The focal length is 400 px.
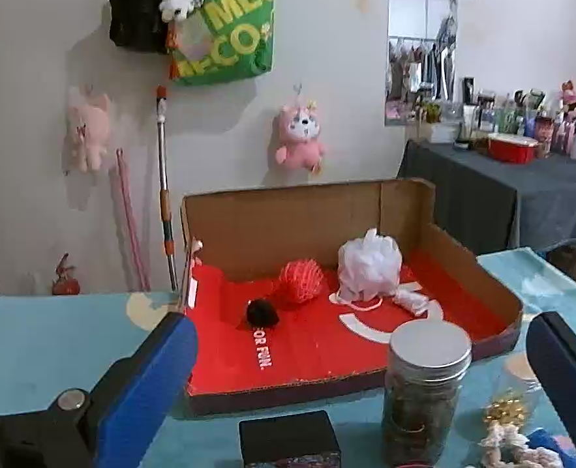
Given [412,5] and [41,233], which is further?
[41,233]

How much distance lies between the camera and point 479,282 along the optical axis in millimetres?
454

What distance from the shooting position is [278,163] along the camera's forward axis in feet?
4.74

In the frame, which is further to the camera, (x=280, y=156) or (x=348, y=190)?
(x=280, y=156)

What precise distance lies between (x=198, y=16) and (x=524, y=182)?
1043mm

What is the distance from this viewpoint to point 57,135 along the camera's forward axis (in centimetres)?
128.3

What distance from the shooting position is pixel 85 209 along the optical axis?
4.598 ft

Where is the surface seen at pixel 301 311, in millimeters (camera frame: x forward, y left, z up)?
(516, -16, -101)

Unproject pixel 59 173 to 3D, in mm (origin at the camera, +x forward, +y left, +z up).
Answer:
(1336, 884, 204)

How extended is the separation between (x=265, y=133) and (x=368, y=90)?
1.356 ft

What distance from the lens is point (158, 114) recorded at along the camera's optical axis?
4.138 feet

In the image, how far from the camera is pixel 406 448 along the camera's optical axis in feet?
0.90

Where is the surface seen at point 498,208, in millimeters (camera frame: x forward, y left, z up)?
(925, -538, 61)

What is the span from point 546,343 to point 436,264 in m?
0.50

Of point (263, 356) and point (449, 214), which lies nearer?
point (263, 356)

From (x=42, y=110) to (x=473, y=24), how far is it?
5.629 feet

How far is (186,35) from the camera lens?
3.492ft

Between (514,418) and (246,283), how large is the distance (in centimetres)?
40.5

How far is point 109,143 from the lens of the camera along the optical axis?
1323 millimetres

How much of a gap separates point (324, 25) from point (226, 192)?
1.01 meters

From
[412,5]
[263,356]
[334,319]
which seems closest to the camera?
[263,356]

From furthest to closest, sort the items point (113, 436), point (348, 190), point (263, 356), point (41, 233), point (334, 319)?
point (41, 233), point (348, 190), point (334, 319), point (263, 356), point (113, 436)

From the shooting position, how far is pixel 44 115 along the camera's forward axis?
1.25 meters
